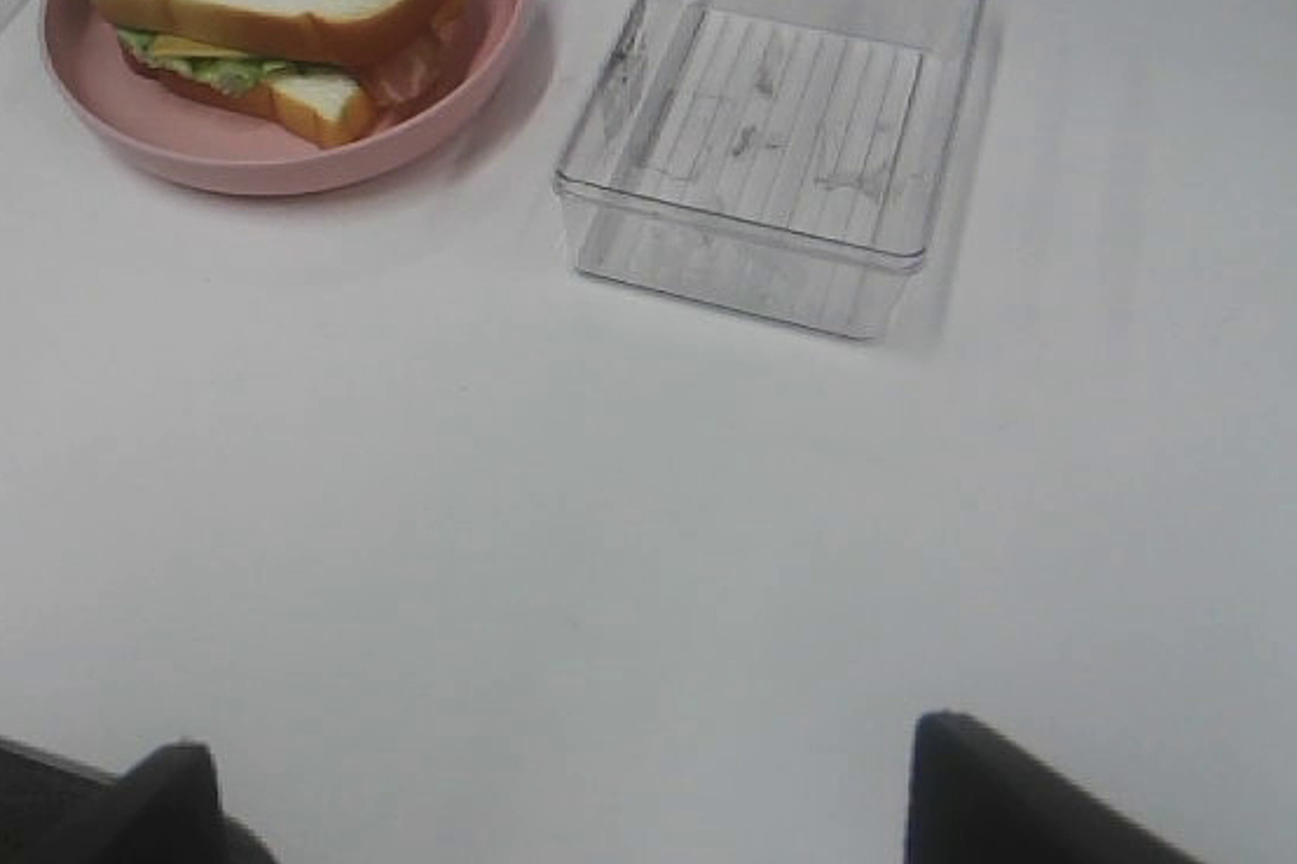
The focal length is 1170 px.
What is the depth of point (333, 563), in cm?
38.9
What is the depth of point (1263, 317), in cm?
43.9
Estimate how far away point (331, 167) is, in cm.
45.5
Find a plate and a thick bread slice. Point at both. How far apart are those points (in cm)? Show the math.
Plate: at (190, 144), depth ≈ 48.7 cm
Thick bread slice: at (296, 22), depth ≈ 45.4 cm
Offset in the image plane ≈ 6.3 cm
Depth offset = 48.7 - 45.4 = 3.3 cm
Distance = √(offset in the image plane² + depth offset²) = √(6.3² + 3.3²) = 7.1 cm
